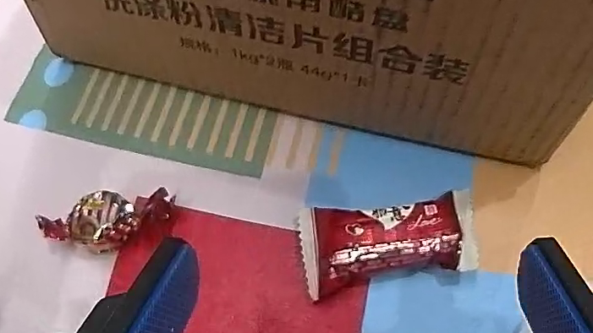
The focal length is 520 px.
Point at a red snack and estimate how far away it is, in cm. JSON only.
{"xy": [387, 238], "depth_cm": 17.3}
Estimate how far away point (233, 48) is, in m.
0.18
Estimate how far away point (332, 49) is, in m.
0.17
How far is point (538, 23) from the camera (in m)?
0.14
